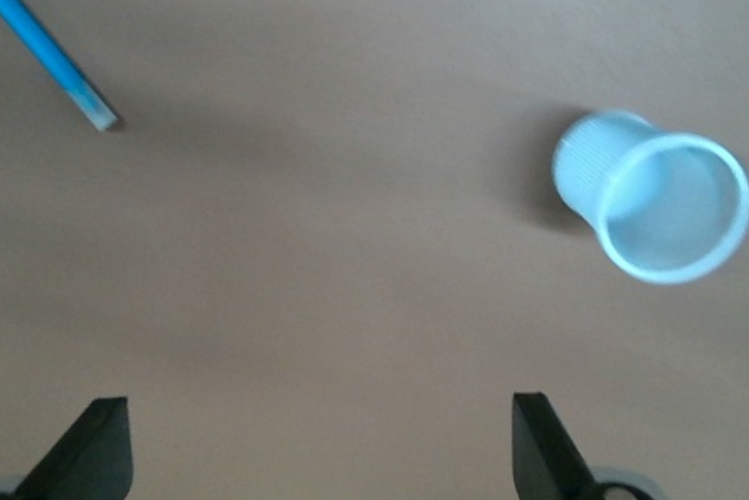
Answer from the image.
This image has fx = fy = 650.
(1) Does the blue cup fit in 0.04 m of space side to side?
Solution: no
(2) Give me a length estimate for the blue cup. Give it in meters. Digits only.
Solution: 0.126
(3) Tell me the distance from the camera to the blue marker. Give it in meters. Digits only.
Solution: 0.441
